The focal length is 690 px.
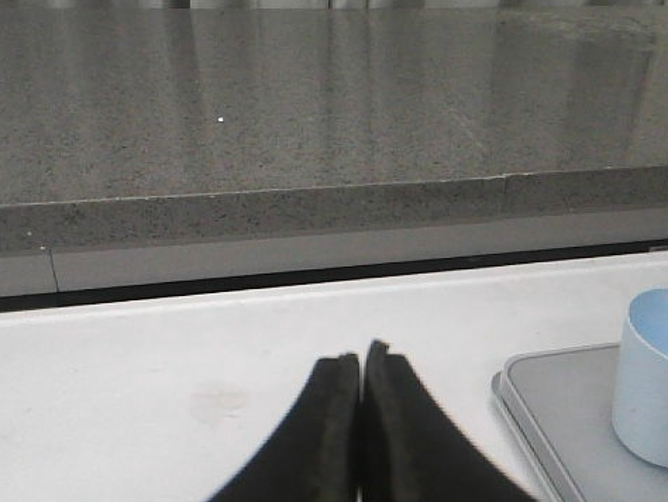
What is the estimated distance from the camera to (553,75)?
814mm

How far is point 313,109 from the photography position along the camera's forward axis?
0.70 metres

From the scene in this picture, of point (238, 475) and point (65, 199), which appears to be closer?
point (238, 475)

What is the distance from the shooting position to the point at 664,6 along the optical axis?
3.846ft

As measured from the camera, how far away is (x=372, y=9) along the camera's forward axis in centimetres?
109.4

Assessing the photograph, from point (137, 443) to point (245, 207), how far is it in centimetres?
19.3

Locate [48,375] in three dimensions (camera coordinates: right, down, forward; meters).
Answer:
(-0.203, 0.089, 0.505)

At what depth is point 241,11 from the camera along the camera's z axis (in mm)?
1047

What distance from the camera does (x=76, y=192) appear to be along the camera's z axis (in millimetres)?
536

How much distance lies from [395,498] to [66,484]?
0.40 m

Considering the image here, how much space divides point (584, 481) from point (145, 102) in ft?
1.76

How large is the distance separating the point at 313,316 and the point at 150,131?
23.2cm

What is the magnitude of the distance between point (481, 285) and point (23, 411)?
371mm

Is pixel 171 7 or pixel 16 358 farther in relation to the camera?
pixel 171 7

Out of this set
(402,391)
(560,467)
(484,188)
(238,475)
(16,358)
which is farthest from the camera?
(484,188)

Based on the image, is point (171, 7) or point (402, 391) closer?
point (402, 391)

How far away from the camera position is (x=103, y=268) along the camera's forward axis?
0.57 m

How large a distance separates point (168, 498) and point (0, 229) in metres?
0.24

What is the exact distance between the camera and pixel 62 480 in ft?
1.41

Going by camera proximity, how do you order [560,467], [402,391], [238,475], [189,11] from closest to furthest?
[238,475]
[402,391]
[560,467]
[189,11]

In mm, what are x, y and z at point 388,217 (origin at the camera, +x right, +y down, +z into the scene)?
(45, -28, 576)

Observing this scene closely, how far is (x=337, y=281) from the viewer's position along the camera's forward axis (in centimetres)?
61.2

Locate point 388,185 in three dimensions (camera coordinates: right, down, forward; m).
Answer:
(0.044, -0.053, 0.560)
